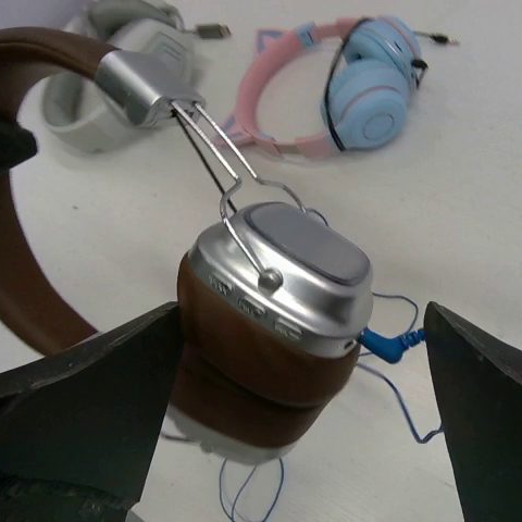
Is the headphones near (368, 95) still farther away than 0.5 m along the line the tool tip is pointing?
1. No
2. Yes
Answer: 1
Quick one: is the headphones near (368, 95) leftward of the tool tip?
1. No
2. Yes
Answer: 1
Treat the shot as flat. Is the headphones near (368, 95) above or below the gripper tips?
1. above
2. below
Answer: 1
